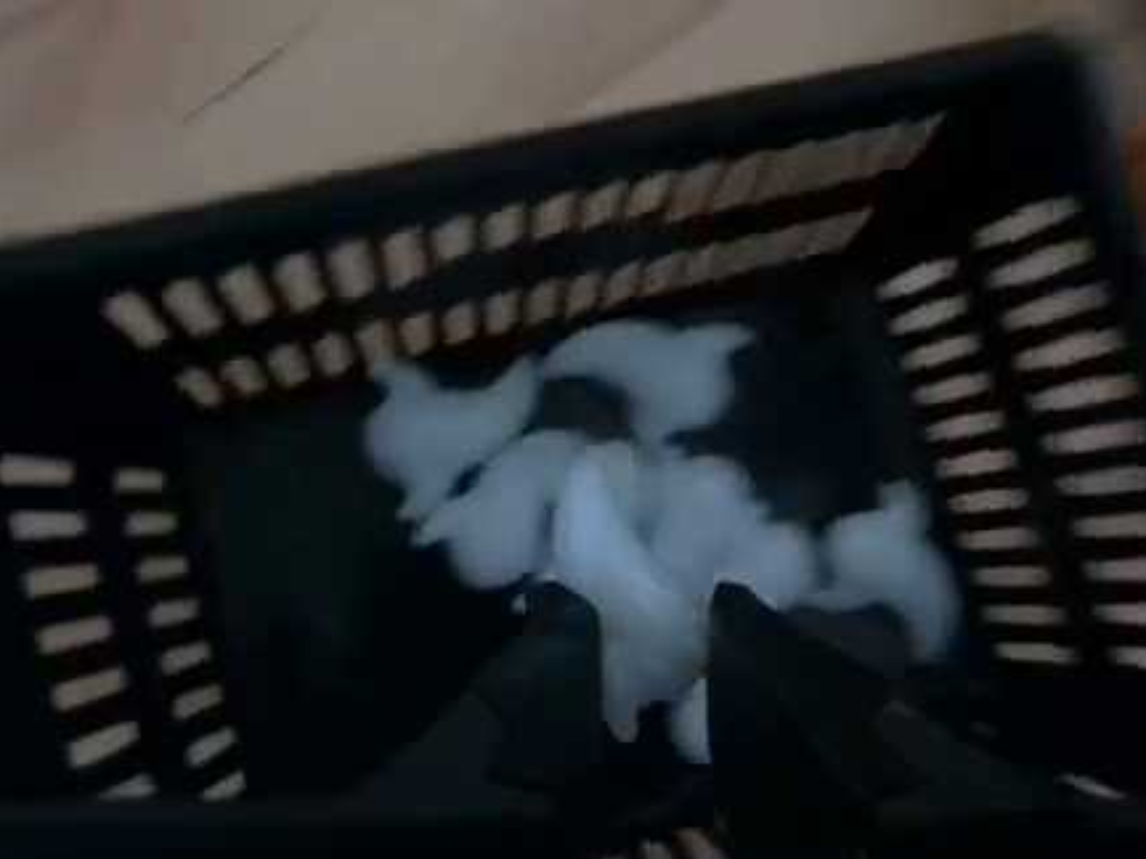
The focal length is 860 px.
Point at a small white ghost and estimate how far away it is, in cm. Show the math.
Location: (436, 433)
Edges: (364, 441), (510, 438)
Apparent size = sqrt((510 - 364)^2 + (441 - 438)^2) = 146 px
Real size: about 2.3 cm
Distance from the camera = focal length * real size / apparent size = 860 * 2.3 / 146 = 13.5 cm
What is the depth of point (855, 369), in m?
0.16
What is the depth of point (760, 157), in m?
0.12
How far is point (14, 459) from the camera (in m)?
0.10
